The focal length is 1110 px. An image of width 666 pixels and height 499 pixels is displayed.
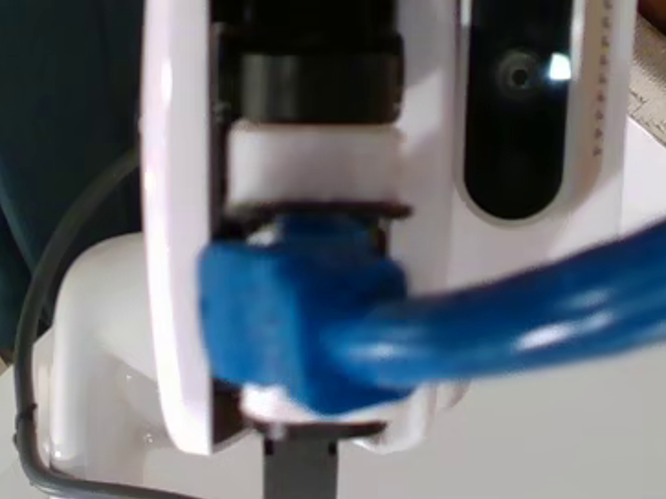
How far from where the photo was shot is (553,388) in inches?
59.82

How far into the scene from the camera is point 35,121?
7.003 feet

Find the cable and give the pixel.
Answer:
(621,290)

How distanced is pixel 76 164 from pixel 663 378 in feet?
4.361

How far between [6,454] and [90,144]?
1.141 metres

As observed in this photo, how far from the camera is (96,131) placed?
2355mm

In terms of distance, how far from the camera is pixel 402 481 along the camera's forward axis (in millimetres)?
1445

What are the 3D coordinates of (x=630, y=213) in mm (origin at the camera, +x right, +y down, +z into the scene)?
(387, -46, 1476)

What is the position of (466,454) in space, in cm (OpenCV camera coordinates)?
(17.6, 26.9, 146.9)

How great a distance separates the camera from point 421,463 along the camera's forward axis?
4.777ft

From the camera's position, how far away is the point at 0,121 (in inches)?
80.15

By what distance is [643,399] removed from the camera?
1542mm

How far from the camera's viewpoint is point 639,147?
53.80 inches
